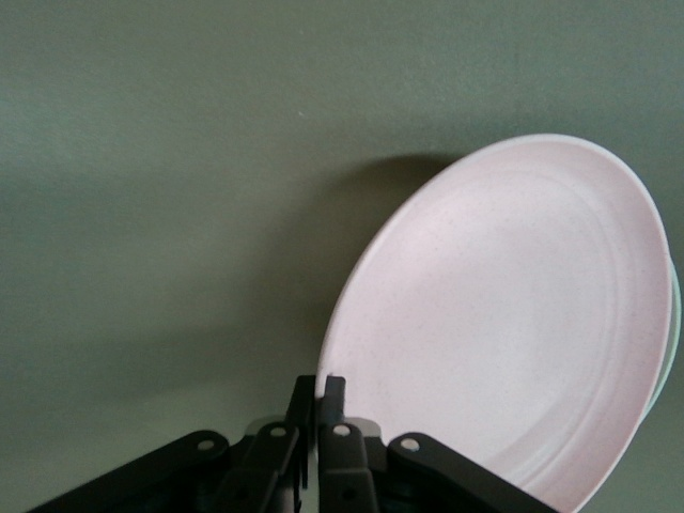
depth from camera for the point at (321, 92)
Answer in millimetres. 193 millimetres
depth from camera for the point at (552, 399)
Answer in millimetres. 223 millimetres
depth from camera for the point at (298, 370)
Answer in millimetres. 231 millimetres
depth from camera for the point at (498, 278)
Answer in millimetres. 193 millimetres
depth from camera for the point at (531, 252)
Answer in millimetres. 193 millimetres
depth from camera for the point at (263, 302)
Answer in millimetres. 217 millimetres
